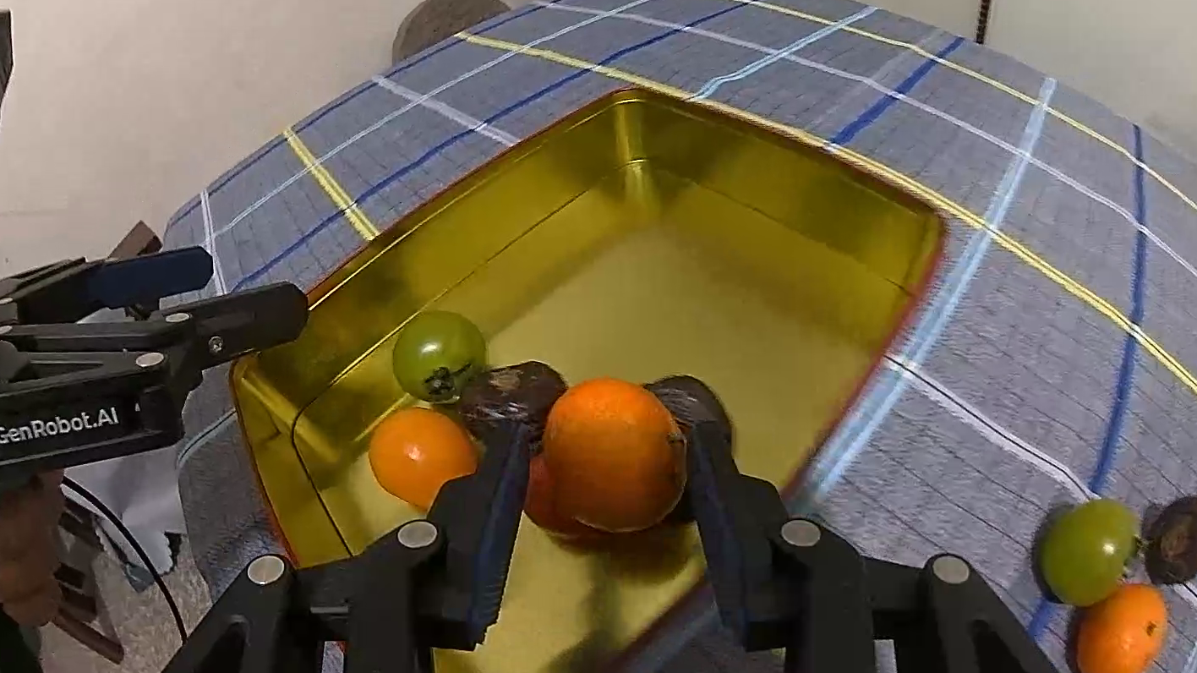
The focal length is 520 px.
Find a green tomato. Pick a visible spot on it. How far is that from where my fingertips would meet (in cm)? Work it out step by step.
Where the fingertips would meet: pixel (609, 445), depth ~ 12.9 cm
Green tomato: pixel (438, 348), depth ~ 18.1 cm
Forward = object depth - fingertip depth = 18.1 - 12.9 = 5.2 cm
Right of the fingertips ~ -6.1 cm
Down from the fingertips ~ -2.0 cm
Total distance = sqrt(forward**2 + right**2 + down**2) = sqrt(5.2**2 + (-6.1)**2 + (-2.0)**2) = 8.3 cm
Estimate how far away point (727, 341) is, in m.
0.20
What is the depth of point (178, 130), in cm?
109.7
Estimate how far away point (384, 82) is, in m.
0.46
